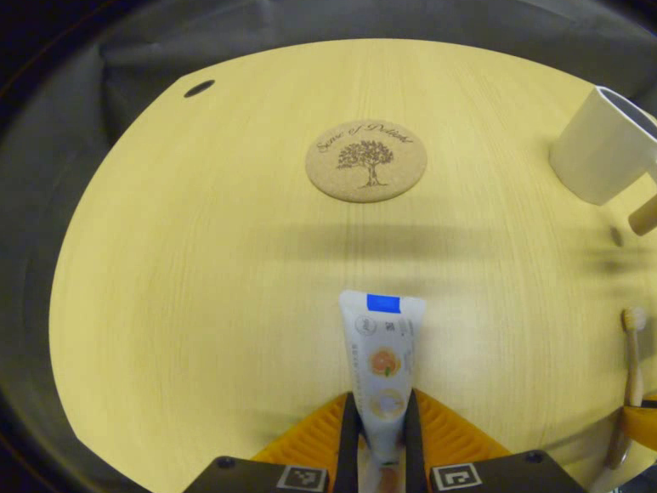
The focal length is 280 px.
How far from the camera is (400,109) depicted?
23.5cm

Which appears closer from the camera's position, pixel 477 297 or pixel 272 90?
pixel 477 297

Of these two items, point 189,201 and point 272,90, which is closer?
point 189,201

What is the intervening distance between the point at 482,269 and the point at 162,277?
0.255 meters

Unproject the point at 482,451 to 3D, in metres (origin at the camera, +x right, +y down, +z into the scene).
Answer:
(0.053, 0.086, 0.060)

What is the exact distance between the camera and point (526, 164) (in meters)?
0.183

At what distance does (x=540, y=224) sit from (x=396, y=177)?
12.0 centimetres

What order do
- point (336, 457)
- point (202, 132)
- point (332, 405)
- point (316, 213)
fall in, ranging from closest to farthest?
point (336, 457) < point (332, 405) < point (316, 213) < point (202, 132)

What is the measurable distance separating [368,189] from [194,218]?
156 mm

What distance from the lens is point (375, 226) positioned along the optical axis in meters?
0.185

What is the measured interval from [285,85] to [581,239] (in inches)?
15.36

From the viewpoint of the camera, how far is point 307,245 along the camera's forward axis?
0.189m

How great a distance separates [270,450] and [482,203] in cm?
21.3

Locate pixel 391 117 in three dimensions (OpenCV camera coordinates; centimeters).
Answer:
(5.4, -14.3, 23.1)

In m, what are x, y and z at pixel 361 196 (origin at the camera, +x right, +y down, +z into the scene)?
(0.023, -0.041, 0.195)

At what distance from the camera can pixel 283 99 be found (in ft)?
0.938

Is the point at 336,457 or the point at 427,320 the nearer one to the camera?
the point at 336,457

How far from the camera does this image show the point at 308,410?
14.2 centimetres

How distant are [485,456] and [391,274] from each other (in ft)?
0.424

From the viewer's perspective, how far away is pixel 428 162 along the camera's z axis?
7.84 inches

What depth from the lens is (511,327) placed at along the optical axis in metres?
0.136

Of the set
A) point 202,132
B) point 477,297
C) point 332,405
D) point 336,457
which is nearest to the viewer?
point 336,457

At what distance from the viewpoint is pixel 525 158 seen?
0.611 ft
